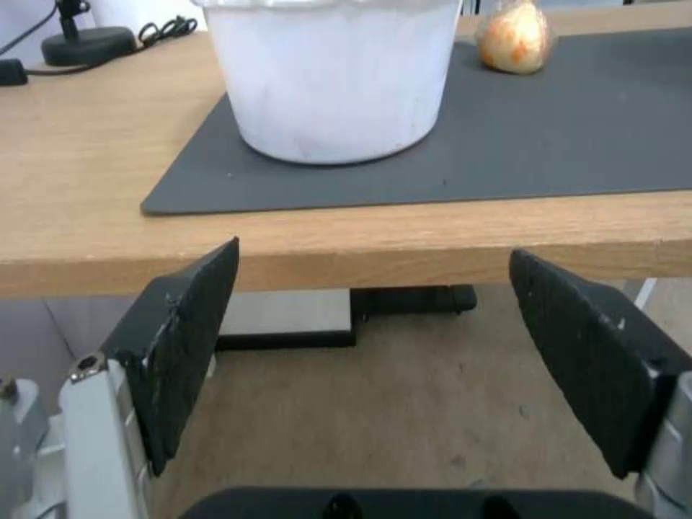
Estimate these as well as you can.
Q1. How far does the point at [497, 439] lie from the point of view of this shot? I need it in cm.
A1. 95.0 cm

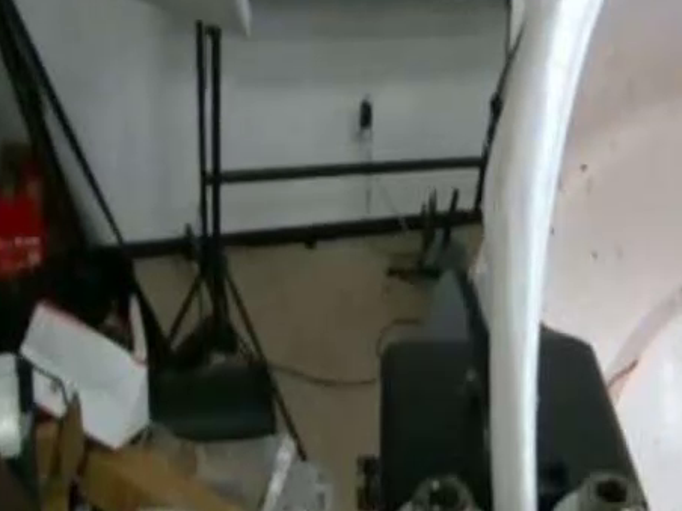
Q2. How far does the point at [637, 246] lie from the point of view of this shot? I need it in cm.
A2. 19.4 cm

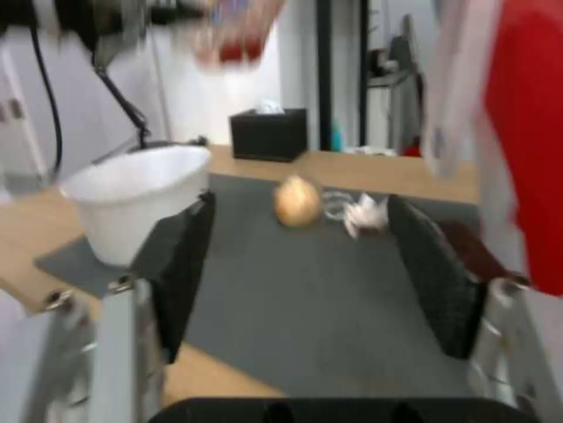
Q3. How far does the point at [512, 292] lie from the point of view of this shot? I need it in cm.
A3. 7.5 cm

